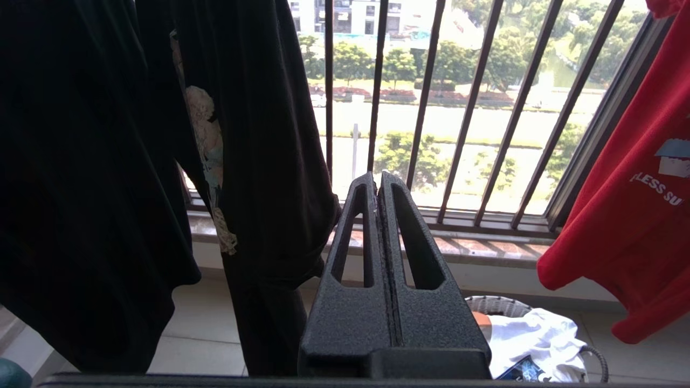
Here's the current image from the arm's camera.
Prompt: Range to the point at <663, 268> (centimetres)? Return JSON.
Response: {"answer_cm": 48.4}

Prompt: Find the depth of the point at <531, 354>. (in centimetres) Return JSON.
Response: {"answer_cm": 84.3}

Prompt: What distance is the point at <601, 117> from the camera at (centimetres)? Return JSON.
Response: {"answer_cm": 99.1}

